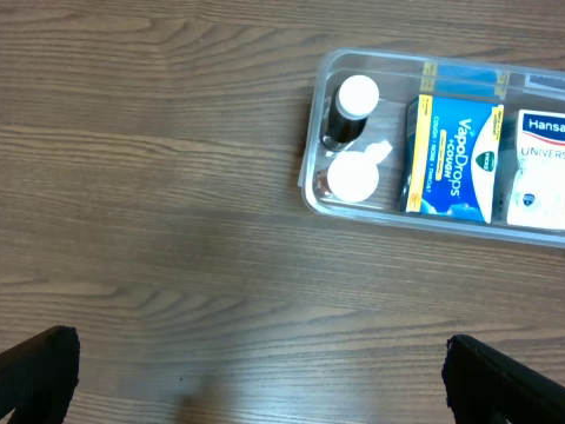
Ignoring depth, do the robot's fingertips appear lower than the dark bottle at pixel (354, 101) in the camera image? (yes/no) Yes.
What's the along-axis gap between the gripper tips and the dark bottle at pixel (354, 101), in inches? 8.6 inches.
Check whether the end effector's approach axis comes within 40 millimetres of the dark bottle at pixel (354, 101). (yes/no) No.
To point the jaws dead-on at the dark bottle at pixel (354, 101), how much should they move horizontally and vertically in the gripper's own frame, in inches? Right by 2.8 inches; up by 0.9 inches.
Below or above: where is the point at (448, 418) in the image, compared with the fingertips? Below.
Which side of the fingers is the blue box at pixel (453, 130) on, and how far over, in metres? Right by 0.182 metres.
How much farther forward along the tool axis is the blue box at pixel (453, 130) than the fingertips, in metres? 0.286 metres.
